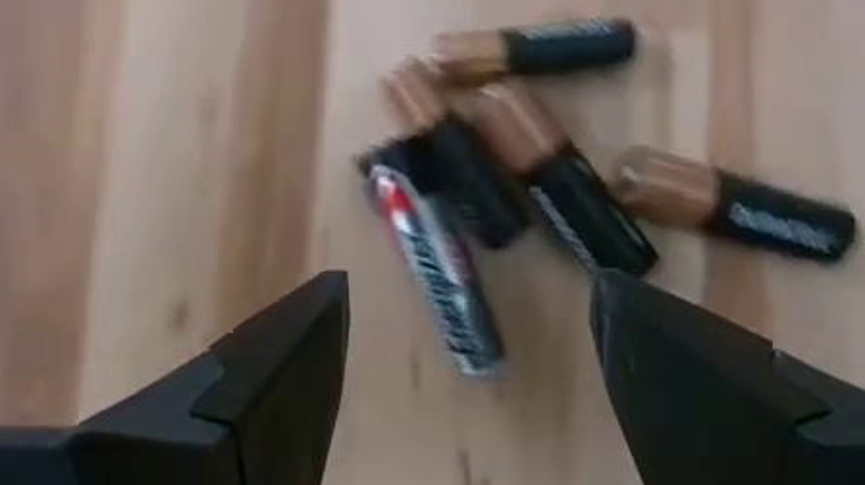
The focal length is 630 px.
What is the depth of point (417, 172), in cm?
12.9
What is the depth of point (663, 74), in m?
0.14
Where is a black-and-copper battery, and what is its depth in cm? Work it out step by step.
Position in the image: (684, 195)
Opposite edges: (615, 174), (850, 244)
Size in the image = sqrt((850 - 615)**2 + (244 - 174)**2) = 245 px
Real size ~ 5.2 cm
Depth = focal length * real size / size in the image = 630 * 5.2 / 245 = 13.4 cm
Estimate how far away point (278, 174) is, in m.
0.13
